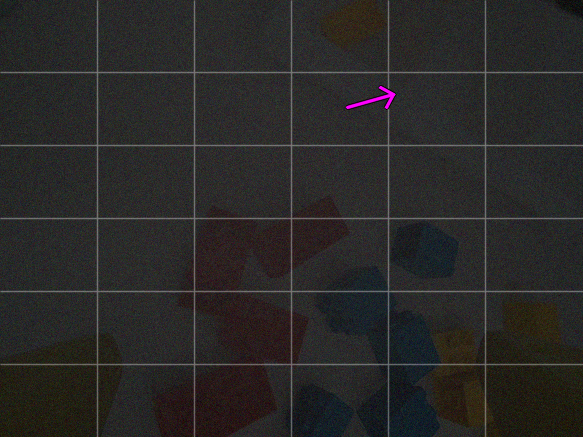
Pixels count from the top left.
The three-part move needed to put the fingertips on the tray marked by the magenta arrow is 7.7 cm right, 3.8 cm up and 22.5 cm forward.
